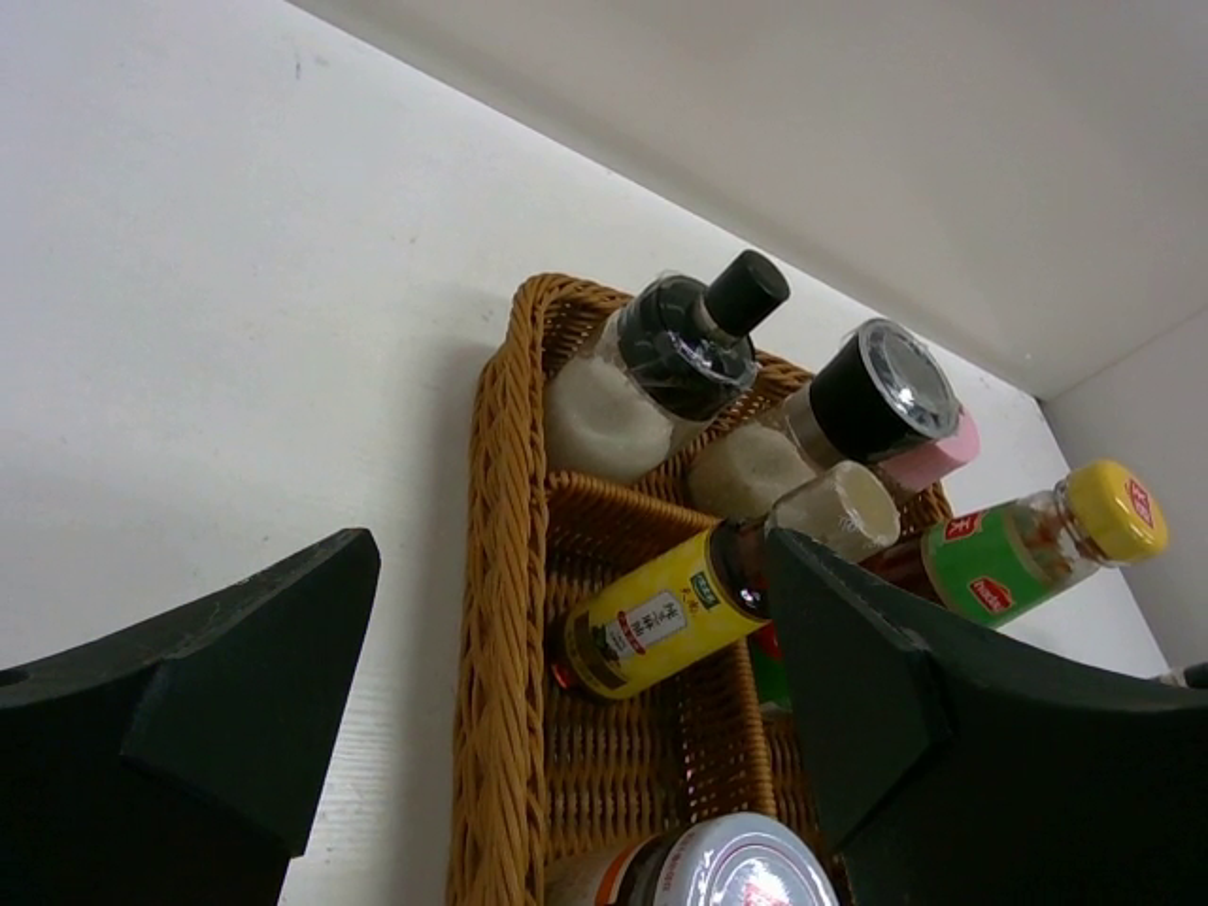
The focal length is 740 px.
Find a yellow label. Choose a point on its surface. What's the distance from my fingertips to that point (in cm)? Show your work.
Where the fingertips would meet: at (566, 545), depth: about 14.9 cm
Yellow label: at (665, 614), depth: about 25.5 cm
Ahead = object depth - fingertip depth = 25.5 - 14.9 = 10.6 cm
Right of the fingertips: about 3.1 cm
Down from the fingertips: about 3.6 cm
Distance = sqrt(ahead^2 + right^2 + down^2) = sqrt(10.6^2 + 3.1^2 + 3.6^2) = 11.6 cm
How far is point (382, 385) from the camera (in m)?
0.34
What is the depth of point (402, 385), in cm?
35.1
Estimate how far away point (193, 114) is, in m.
0.37
